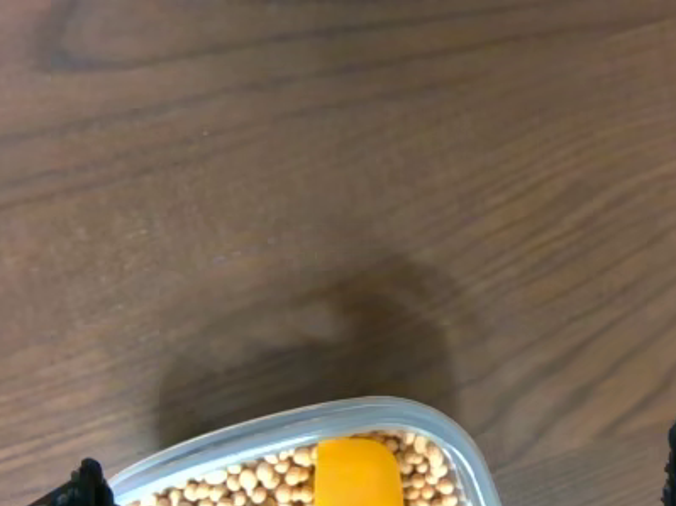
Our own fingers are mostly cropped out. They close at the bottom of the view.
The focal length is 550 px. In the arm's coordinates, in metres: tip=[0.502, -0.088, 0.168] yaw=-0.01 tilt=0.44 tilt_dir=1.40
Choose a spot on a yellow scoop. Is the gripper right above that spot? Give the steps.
Yellow scoop: pixel (360, 484)
Spot straight below the gripper: (350, 393)
Gap right in the image ~ 0.002 m
Gap up in the image ~ -0.030 m
Image right, in the arm's axes = (cos(yaw), sin(yaw)) = (cos(-0.01), sin(-0.01)) = (1.000, -0.010)
Image up, in the arm's axes = (-sin(yaw), cos(yaw)) = (0.010, 1.000)
Move = gap right * image right + gap up * image up = 0.002 * (1.000, -0.010) + (-0.030) * (0.010, 1.000) = (0.002, -0.030) m
Goal = tip + move = (0.502, -0.088) + (0.002, -0.030) = (0.504, -0.118) m
Distance to move = sqrt(0.002**2 + (-0.030)**2) = 0.030 m
Lined up (within 0.02 m)? 0.030 >= 0.02, so no
